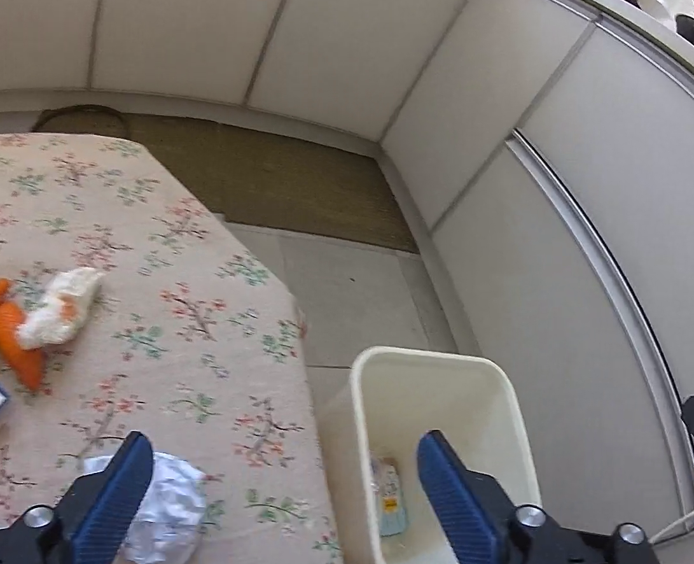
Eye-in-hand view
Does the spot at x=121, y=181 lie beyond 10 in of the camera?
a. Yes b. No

a

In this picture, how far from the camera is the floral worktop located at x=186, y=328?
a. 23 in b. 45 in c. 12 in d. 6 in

c

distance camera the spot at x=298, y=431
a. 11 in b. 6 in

a

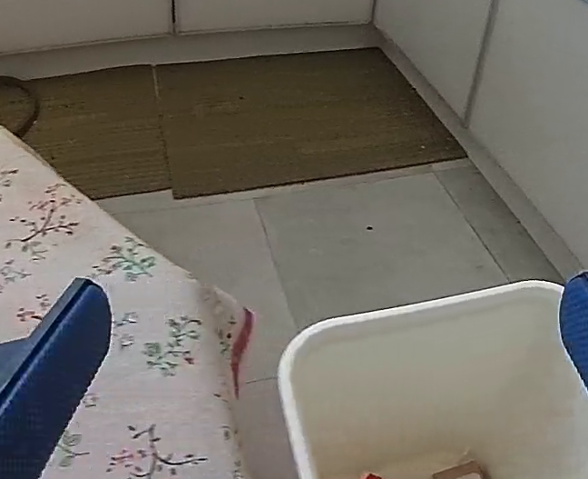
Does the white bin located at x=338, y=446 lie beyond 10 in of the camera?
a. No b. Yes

b

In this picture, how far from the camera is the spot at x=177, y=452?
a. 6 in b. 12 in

b

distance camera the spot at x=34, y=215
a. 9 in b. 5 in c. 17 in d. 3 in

c

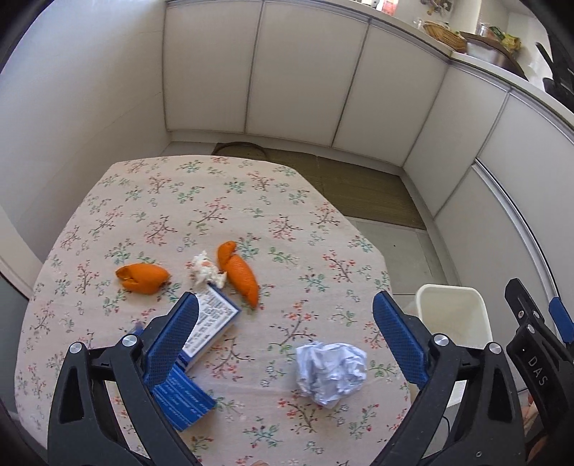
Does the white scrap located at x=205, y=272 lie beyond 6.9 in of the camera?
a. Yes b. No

a

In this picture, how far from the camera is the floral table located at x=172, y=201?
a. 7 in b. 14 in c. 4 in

b

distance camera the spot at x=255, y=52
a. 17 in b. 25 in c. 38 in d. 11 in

b

